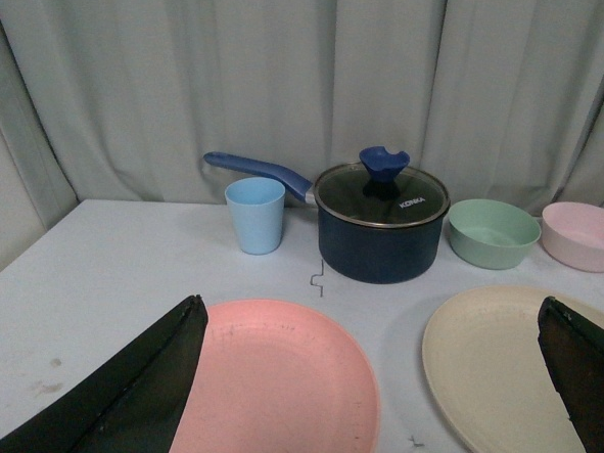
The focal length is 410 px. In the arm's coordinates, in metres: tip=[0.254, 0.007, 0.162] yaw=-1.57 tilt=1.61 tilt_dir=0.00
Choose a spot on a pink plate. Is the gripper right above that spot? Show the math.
Pink plate: pixel (276, 380)
Spot straight below the gripper: below the picture
Offset right in the picture ≈ -0.045 m
Offset up in the picture ≈ 0.180 m
Picture right, in the arm's axes = (cos(yaw), sin(yaw)) = (cos(-1.57), sin(-1.57)) = (0.001, -1.000)
Picture up, in the arm's axes = (-sin(yaw), cos(yaw)) = (1.000, 0.001)
Move = offset right × picture right + offset up × picture up = -0.045 × (0.001, -1.000) + 0.180 × (1.000, 0.001) = (0.180, 0.045) m
New position = tip + move = (0.254, 0.007) + (0.180, 0.045) = (0.434, 0.052) m
Length of the move = √(0.180² + 0.045²) = 0.186 m
Lined up (within 0.02 m)? 0.186 ≥ 0.02, so no
